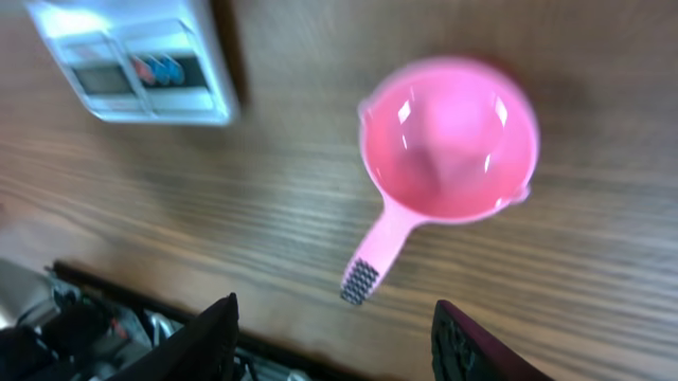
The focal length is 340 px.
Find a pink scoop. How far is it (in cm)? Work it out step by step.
Location: (450, 135)
Edge pixels: (370, 97), (450, 223)
Span in the image = sqrt((450 - 370)**2 + (223 - 97)**2) = 149 px
Actual span ~ 6.9 cm
Distance = focal length * actual span / span in the image = 340 * 6.9 / 149 = 15.7 cm
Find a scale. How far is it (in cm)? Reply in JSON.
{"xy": [135, 48], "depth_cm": 21.7}
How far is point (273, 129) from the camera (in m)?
0.23
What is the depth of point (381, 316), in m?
0.27
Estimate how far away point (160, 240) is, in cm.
36.3
